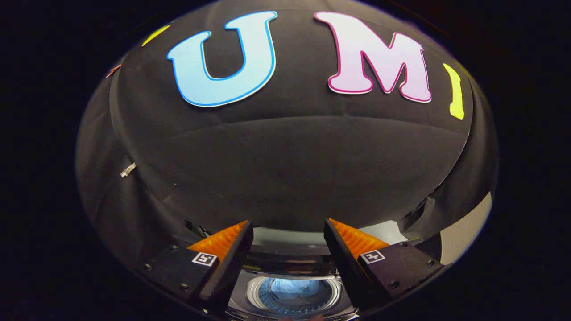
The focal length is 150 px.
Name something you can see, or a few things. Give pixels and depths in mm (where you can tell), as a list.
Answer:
- small square marker tag (204, 258): 63 mm
- top-loading washing machine (292, 276)

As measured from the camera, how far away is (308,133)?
0.372 metres

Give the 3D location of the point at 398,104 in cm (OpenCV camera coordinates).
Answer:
(30.1, -19.4, 28.1)

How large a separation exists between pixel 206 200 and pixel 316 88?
0.671 m

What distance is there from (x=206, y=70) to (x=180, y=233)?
1.028 m

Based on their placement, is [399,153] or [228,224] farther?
[228,224]

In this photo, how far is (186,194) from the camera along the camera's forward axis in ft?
1.894

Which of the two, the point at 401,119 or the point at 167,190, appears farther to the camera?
the point at 167,190

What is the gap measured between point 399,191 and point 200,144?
0.794 m

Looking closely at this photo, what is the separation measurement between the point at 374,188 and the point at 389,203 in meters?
0.193

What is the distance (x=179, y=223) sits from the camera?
64.5cm

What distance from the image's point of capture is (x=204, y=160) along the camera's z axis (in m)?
0.439

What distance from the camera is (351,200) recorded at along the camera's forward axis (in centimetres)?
53.9

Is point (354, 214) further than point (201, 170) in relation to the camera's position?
Yes

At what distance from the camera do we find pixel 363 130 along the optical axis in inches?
13.82

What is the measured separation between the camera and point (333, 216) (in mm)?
625

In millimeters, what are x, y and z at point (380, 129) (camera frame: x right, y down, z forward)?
(254, -120, 339)

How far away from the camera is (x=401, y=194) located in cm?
51.3
